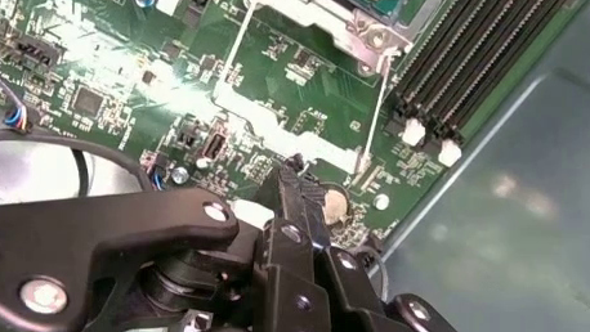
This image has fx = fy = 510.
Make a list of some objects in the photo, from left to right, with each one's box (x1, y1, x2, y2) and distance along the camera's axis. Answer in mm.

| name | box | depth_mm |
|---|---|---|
| black cable | [71, 148, 90, 197] | 249 |
| black cable | [352, 246, 390, 304] | 245 |

